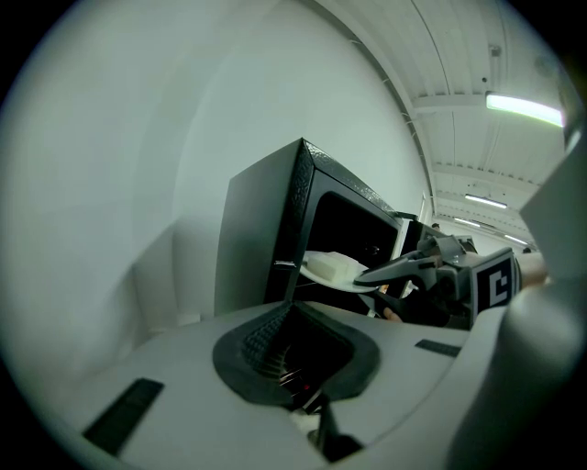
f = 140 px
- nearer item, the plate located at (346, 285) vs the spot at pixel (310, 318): the spot at pixel (310, 318)
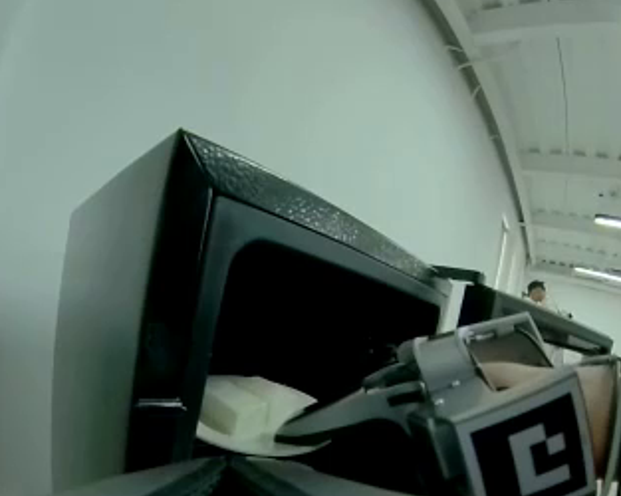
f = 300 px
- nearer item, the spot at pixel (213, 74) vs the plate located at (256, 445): the plate located at (256, 445)
